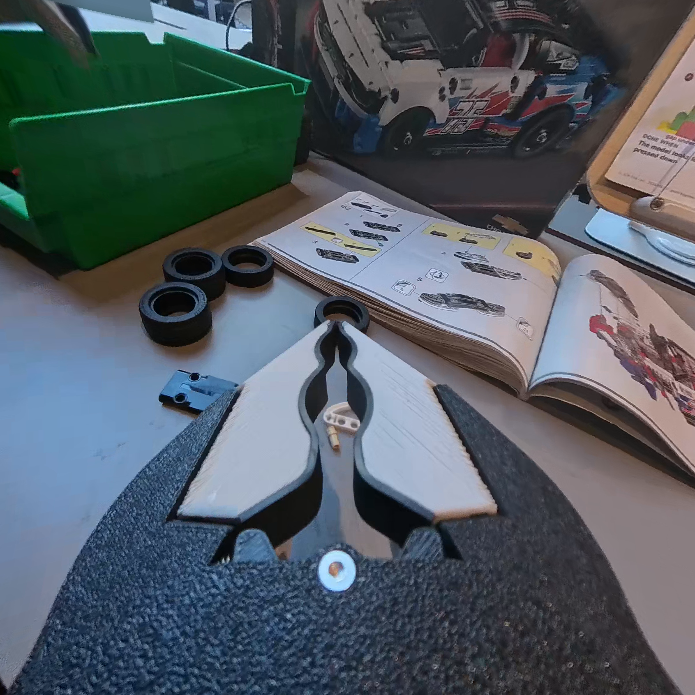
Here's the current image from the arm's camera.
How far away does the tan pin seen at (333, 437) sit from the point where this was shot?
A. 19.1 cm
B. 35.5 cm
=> A. 19.1 cm
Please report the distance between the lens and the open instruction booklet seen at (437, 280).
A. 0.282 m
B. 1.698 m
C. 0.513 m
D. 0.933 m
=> A. 0.282 m
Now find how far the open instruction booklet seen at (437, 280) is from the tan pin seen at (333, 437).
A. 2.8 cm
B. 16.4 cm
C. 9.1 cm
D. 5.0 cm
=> B. 16.4 cm
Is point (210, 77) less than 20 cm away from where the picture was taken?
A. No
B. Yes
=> A. No
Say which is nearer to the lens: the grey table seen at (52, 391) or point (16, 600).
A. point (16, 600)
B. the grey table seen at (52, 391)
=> A. point (16, 600)
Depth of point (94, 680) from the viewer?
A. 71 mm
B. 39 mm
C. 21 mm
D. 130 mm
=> B. 39 mm
